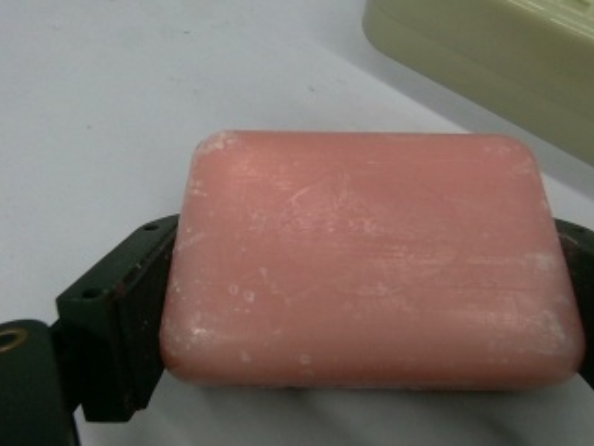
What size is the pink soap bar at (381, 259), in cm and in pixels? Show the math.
Physical span ≈ 7.0 cm
Opposite edges: (172, 257), (562, 262)
Apparent span = √((562 − 172)² + (262 − 257)²) = 390 px
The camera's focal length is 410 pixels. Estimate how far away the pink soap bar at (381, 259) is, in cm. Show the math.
Distance from the camera = focal length × physical span / apparent span = 410 × 7.0 / 390 = 7.4 cm
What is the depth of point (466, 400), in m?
0.090
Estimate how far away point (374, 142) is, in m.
0.082
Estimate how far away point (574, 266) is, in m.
0.076
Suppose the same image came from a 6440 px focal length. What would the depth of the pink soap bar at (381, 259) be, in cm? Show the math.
Distance from the camera = focal length × physical span / apparent span = 6440 × 7.0 / 390 = 115.6 cm
